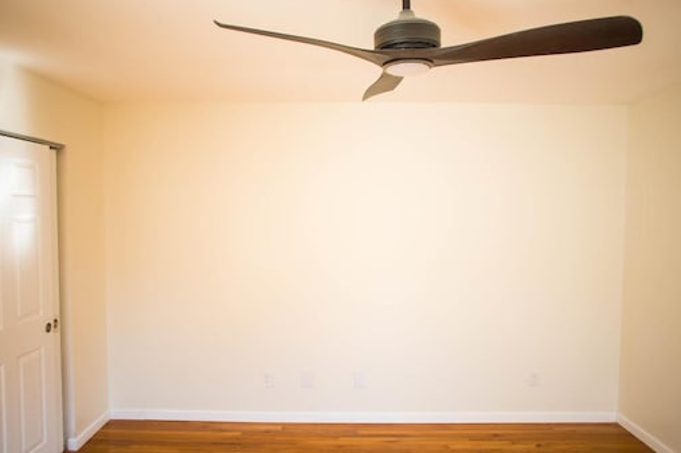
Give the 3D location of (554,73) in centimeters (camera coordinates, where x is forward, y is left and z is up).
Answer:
(260, -125, 90)

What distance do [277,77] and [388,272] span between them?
163 centimetres

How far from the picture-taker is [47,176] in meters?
2.67

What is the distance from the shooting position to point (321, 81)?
8.95 ft

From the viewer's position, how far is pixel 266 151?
3.32 meters

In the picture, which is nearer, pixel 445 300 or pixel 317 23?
pixel 317 23

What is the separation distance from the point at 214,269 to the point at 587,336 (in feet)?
9.58

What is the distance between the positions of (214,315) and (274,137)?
144 cm

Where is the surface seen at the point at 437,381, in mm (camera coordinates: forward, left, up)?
(3366, -745, -1196)

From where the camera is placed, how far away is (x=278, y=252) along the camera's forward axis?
3.34 m

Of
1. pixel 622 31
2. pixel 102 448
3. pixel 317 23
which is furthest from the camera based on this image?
pixel 102 448

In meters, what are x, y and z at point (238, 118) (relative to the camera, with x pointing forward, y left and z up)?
(3.31, 0.78, 0.82)

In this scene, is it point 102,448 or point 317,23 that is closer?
point 317,23

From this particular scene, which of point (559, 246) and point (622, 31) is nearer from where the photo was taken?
point (622, 31)

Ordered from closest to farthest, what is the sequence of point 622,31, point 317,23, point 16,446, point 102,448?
point 622,31 → point 317,23 → point 16,446 → point 102,448

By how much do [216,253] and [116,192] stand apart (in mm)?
900

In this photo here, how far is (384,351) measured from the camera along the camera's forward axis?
3359 mm

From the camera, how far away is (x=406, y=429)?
3.26m

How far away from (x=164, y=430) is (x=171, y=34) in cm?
273

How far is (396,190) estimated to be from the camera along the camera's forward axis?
3348mm

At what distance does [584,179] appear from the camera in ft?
11.0

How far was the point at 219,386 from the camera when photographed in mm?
3345

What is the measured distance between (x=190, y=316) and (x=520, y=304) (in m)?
2.55
